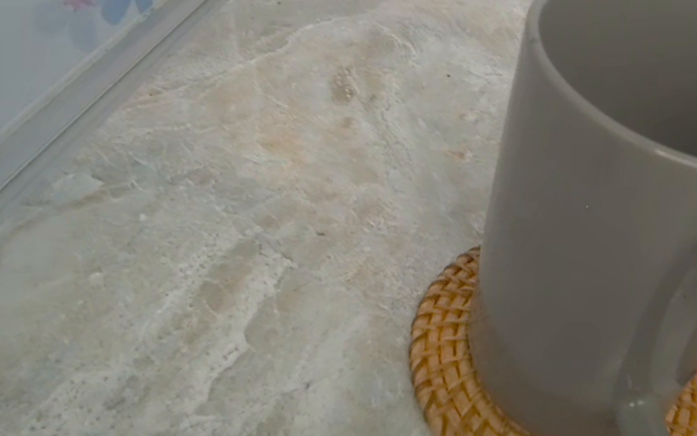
Prompt: Which would the camera see as farther away: pixel <31, 379> or pixel <64, 6>?
A: pixel <31, 379>
B: pixel <64, 6>
Response: B

Prompt: is pixel <181, 404> more distant from the lens than pixel <269, 173>
A: No
B: Yes
Response: A

Prompt: Let me know the depth of pixel <63, 80>.
A: 0.38m
B: 0.12m
C: 0.07m
D: 0.22m
Response: A

Prompt: If I drew a straight line from pixel <64, 6> to pixel <181, 404>, how long would it be?
A: 0.25m
B: 0.43m
Response: A

Prompt: Calculate the distance from pixel <63, 80> to pixel <31, 379>.
A: 0.22m
B: 0.05m
C: 0.10m
Response: A

Prompt: Find the depth of pixel <652, 199>.
A: 0.10m
B: 0.15m
Response: A

Prompt: Estimate how far pixel <652, 199> lies from pixel <60, 209> in the physical scene.
A: 0.11m
B: 0.42m
C: 0.80m
D: 0.22m
Response: D

Prompt: So is pixel <60, 209> further from the camera than 0.4m, would you say?
A: No
B: Yes
Response: A

